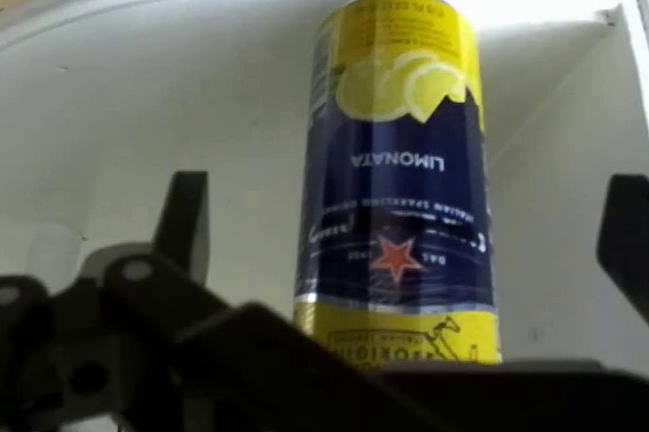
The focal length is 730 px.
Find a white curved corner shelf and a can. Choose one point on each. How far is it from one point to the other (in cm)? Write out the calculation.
White curved corner shelf: pixel (70, 89), depth ≈ 32.1 cm
Can: pixel (399, 190), depth ≈ 20.2 cm
Gap across the image ≈ 12.7 cm
Depth gap = 32.1 - 20.2 = 11.9 cm
Distance = √(gap across the image² + depth gap²) = √(12.7² + 11.9²) = 17.4 cm
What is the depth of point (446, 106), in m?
0.219
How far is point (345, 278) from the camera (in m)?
0.193
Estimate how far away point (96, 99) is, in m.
0.327
